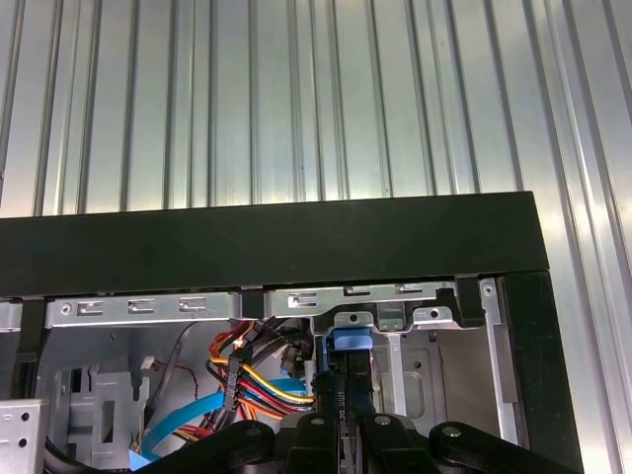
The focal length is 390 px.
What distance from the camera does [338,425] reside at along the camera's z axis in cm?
10.9

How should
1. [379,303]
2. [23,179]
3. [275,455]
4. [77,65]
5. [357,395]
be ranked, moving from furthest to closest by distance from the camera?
[77,65]
[23,179]
[379,303]
[357,395]
[275,455]

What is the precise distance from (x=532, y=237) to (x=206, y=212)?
0.459 feet

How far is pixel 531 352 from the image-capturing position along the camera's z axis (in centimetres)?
15.5

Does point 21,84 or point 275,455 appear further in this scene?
point 21,84

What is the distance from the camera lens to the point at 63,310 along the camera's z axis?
0.17 meters

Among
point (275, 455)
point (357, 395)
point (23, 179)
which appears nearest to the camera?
point (275, 455)

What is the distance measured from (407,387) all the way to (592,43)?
38.5cm

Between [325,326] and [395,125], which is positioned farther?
[395,125]

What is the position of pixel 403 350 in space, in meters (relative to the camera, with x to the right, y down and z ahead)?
(0.072, 0.088, 0.319)

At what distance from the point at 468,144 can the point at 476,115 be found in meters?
0.03

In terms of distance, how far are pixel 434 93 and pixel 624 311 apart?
0.26 meters

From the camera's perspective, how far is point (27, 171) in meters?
0.36

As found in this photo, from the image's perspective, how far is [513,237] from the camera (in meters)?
0.17

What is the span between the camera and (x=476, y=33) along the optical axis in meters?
0.39

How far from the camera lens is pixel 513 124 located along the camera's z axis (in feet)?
1.22

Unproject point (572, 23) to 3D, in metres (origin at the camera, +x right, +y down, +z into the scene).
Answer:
(0.262, -0.224, 0.395)

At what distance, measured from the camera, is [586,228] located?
348 mm

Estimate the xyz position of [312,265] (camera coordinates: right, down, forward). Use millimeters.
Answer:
(-1, 10, 163)

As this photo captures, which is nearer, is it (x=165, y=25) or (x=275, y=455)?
(x=275, y=455)

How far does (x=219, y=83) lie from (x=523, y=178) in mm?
304

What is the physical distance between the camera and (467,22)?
1.299 feet

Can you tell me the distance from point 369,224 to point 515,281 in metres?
0.07
